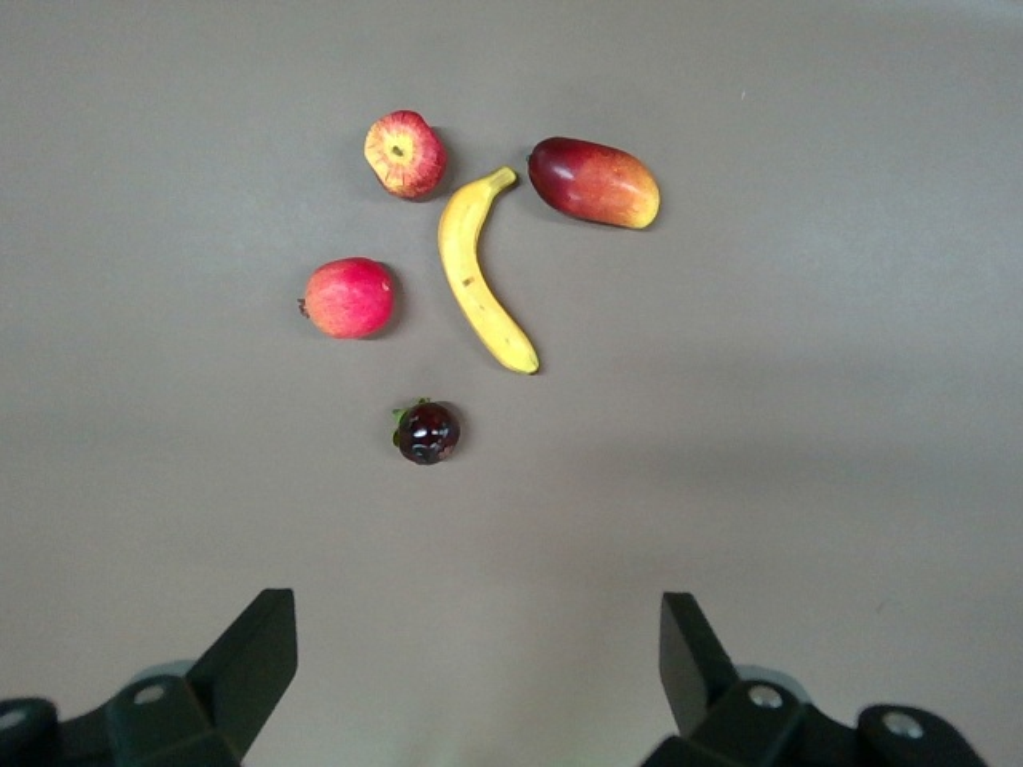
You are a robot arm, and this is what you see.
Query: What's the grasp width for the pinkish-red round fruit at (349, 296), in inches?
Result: ~3.0 in.
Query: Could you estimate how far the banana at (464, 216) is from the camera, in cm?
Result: ~55.8 cm.
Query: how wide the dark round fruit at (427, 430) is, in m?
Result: ~0.057 m.
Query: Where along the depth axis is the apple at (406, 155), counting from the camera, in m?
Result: ~0.525 m.
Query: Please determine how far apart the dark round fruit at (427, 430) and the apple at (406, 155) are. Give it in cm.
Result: ~24.4 cm.
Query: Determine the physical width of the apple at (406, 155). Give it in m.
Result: ~0.061 m.
